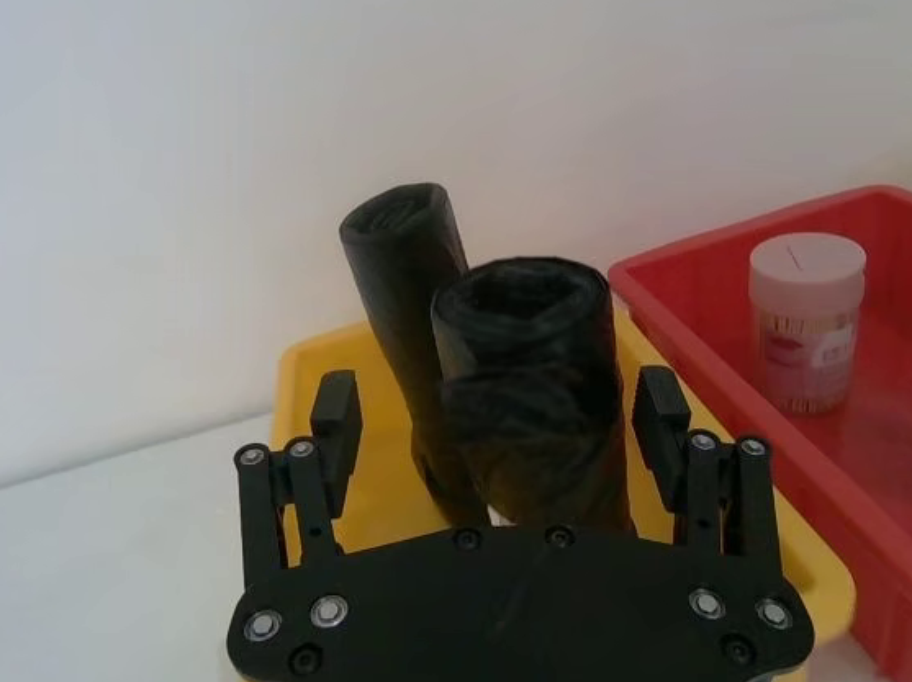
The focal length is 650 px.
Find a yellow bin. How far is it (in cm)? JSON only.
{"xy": [388, 509], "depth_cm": 35.0}
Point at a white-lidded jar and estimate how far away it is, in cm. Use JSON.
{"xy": [808, 275], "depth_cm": 28.5}
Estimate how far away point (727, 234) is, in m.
0.370
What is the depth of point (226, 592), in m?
0.323
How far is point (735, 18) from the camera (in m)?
0.413
